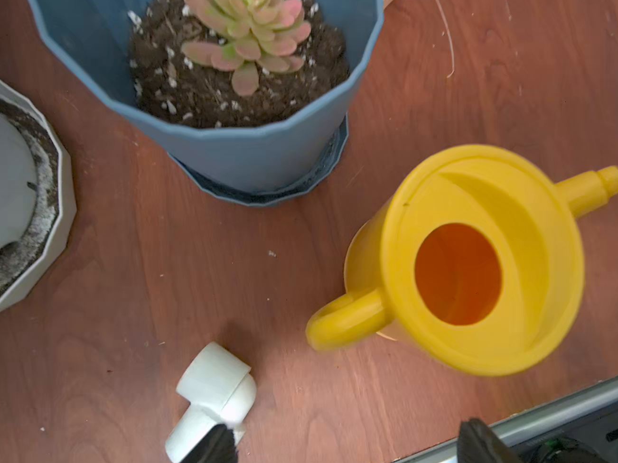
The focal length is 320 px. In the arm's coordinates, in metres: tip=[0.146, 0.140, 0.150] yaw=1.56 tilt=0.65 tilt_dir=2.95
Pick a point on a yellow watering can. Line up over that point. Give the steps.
Yellow watering can: at (533, 244)
Where the gripper would land: (331, 354)
Gap right in the image ≈ 0.082 m
Gap up in the image ≈ 0.059 m
Image right, in the arm's axes = (cos(yaw), sin(yaw)) = (cos(1.56), sin(1.56)) = (0.011, 1.000)
Image up, in the arm's axes = (-sin(yaw), cos(yaw)) = (-1.000, 0.011)
Move = gap right × image right + gap up × image up = 0.082 × (0.011, 1.000) + 0.059 × (-1.000, 0.011) = (-0.058, 0.083) m
New position = tip + move = (0.146, 0.140) + (-0.058, 0.083) = (0.088, 0.223) m
Length of the move = √((-0.058)² + 0.083²) = 0.101 m
Lined up before the move (within 0.02 m)? 0.101 ≥ 0.02, so no
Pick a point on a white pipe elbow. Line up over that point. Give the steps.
White pipe elbow: at (216, 391)
Where the gripper would land: (331, 354)
Gap right in the image ≈ -0.072 m
Gap up in the image ≈ -0.016 m
Image right, in the arm's axes = (cos(yaw), sin(yaw)) = (cos(1.56), sin(1.56)) = (0.011, 1.000)
Image up, in the arm's axes = (-sin(yaw), cos(yaw)) = (-1.000, 0.011)
Move = gap right × image right + gap up × image up = -0.072 × (0.011, 1.000) + (-0.016) × (-1.000, 0.011) = (0.015, -0.072) m
New position = tip + move = (0.146, 0.140) + (0.015, -0.072) = (0.161, 0.068) m
Length of the move = √(0.015² + (-0.072)²) = 0.074 m
Lined up before the move (within 0.02 m)? 0.074 ≥ 0.02, so no
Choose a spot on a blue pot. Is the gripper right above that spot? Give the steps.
Blue pot: at (261, 150)
Where the gripper would land: (331, 354)
Gap right in the image ≈ -0.038 m
Gap up in the image ≈ 0.097 m
Image right, in the arm's axes = (cos(yaw), sin(yaw)) = (cos(1.56), sin(1.56)) = (0.011, 1.000)
Image up, in the arm's axes = (-sin(yaw), cos(yaw)) = (-1.000, 0.011)
Move = gap right × image right + gap up × image up = -0.038 × (0.011, 1.000) + 0.097 × (-1.000, 0.011) = (-0.097, -0.037) m
New position = tip + move = (0.146, 0.140) + (-0.097, -0.037) = (0.049, 0.103) m
Length of the move = √((-0.097)² + (-0.037)²) = 0.104 m
Lined up (within 0.02 m)? 0.104 ≥ 0.02, so no
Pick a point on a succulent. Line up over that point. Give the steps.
Succulent: at (248, 22)
Where the gripper would land: (331, 354)
Gap right in the image ≈ -0.051 m
Gap up in the image ≈ 0.167 m
Image right, in the arm's axes = (cos(yaw), sin(yaw)) = (cos(1.56), sin(1.56)) = (0.011, 1.000)
Image up, in the arm's axes = (-sin(yaw), cos(yaw)) = (-1.000, 0.011)
Move = gap right × image right + gap up × image up = -0.051 × (0.011, 1.000) + 0.167 × (-1.000, 0.011) = (-0.168, -0.049) m
New position = tip + move = (0.146, 0.140) + (-0.168, -0.049) = (-0.022, 0.091) m
Length of the move = √((-0.168)² + (-0.049)²) = 0.175 m
Lined up before the move (within 0.02 m)? 0.175 ≥ 0.02, so no
